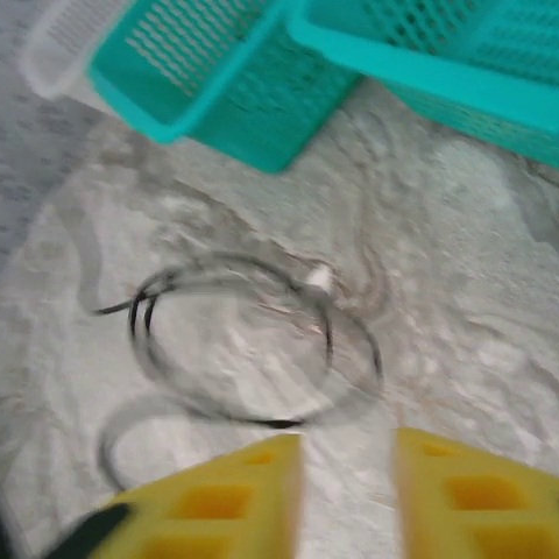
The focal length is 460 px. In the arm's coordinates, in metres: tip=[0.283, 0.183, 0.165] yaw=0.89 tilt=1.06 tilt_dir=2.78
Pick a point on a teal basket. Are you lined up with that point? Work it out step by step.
Teal basket: at (479, 58)
Where the gripper would land if lowered straight down: (509, 501)
Offset right in the image ≈ 0.037 m, after correcting for the viewing angle (in raw pixels, the point is left of the landing spot)
Offset up in the image ≈ 0.275 m
Image right, in the arm's axes = (cos(yaw), sin(yaw)) = (cos(0.89), sin(0.89)) = (0.629, 0.777)
Image up, in the arm's axes = (-sin(yaw), cos(yaw)) = (-0.777, 0.629)
Move = offset right × image right + offset up × image up = 0.037 × (0.629, 0.777) + 0.275 × (-0.777, 0.629) = (-0.190, 0.202) m
Target = tip + move = (0.283, 0.183) + (-0.190, 0.202) = (0.093, 0.385) m
Length of the move = √((-0.190)² + 0.202²) = 0.277 m
Lined up (within 0.02 m)? 0.277 ≥ 0.02, so no
